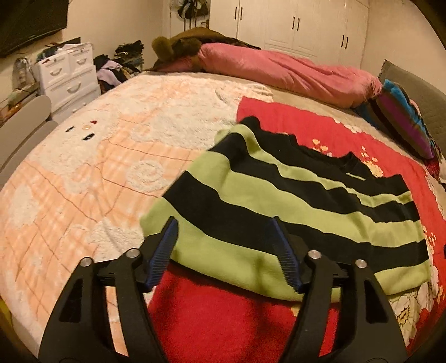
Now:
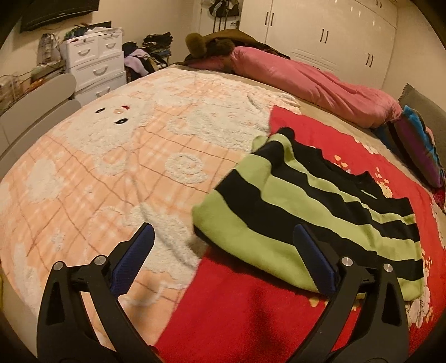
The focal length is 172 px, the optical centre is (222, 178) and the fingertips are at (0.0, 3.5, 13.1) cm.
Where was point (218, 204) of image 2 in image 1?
[167, 212]
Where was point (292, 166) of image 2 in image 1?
[258, 158]
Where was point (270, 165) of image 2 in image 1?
[227, 160]
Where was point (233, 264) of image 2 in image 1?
[194, 278]
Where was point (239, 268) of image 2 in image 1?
[201, 281]
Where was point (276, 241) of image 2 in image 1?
[239, 247]
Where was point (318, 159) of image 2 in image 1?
[292, 146]
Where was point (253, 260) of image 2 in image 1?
[213, 272]
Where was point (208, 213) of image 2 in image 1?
[156, 223]
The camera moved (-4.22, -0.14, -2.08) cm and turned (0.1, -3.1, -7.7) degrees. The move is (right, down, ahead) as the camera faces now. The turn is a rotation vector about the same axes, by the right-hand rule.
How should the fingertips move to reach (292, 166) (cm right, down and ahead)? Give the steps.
In image 1: (258, 158)
Lens distortion: too large to triangulate
Depth: about 24.4 cm
Right of the camera: about 10.4 cm
Down from the camera: about -1.7 cm
Offset = (right, down, depth) - fingertips = (10.4, -1.7, 24.4) - (0.0, 3.5, 13.1) = (10.4, -5.2, 11.3) cm
Between the fingers? no
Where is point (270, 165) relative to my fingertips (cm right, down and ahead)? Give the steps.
In image 1: (227, 160)
Lens distortion: small
With the camera's turn undone = (227, 160) rotated by (-0.1, 3.1, 7.7) degrees = (239, 162)
Shift in x = 239 - 270 = -31 px
Pixels from centre = 239 - 222 = 17 px
Depth = (focal length * move right - pixels from centre * move ahead) / shift = (172 * (-4.22) - 17 * (-2.08)) / (-31) = (-725.84 - (-35.36)) / (-31) = -690.48 / (-31) = 22.3 cm
Right of the camera = (x - centre x) * depth / focal length = (270 - 222) * 22.3 / 172 = 6.2 cm
Down from the camera = (y - centre y) * depth / focal length = (165 - 178) * 22.3 / 172 = -1.7 cm
Offset = (right, down, depth) - fingertips = (6.2, -1.7, 22.3) - (0.0, 3.5, 13.1) = (6.2, -5.2, 9.2) cm
Between the fingers? no
